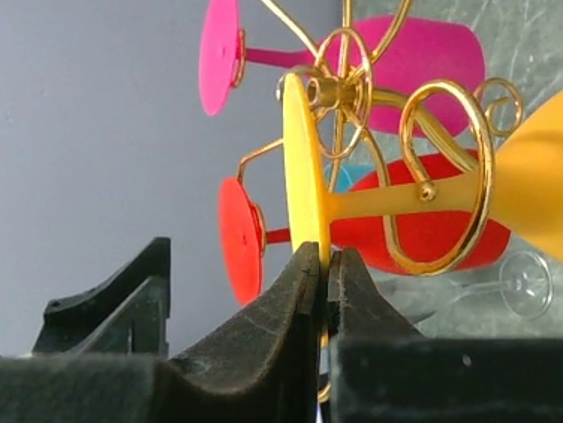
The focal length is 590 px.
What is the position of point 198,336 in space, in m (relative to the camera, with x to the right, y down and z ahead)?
(-0.118, 0.180, 0.883)

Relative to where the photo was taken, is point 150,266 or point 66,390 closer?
point 66,390

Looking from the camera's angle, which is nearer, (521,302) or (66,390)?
(66,390)

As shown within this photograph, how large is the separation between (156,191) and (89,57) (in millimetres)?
197

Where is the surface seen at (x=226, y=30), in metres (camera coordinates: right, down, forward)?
(-0.030, -0.100, 0.329)

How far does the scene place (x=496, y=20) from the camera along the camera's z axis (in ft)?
1.944

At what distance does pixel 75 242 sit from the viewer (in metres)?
0.812

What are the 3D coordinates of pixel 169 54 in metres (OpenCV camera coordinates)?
(-0.155, -0.220, 0.840)

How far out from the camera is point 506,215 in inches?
6.66

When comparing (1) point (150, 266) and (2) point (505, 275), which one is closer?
(1) point (150, 266)

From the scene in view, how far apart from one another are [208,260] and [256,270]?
0.566 m

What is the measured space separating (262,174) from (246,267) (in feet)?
1.866

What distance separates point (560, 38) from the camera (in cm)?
51.4

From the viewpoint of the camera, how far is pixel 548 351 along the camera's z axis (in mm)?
34

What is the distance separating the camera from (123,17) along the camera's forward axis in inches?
32.09

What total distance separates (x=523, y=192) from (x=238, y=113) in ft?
2.440

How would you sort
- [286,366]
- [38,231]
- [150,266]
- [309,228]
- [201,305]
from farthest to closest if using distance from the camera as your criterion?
[201,305] > [38,231] > [150,266] > [309,228] > [286,366]

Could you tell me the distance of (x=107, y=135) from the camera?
817 millimetres

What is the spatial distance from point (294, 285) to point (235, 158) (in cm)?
78.1

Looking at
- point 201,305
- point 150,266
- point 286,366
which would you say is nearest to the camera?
point 286,366

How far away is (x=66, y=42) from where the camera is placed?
79.1cm

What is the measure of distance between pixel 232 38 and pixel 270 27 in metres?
0.602

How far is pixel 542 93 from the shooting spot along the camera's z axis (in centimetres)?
53.7
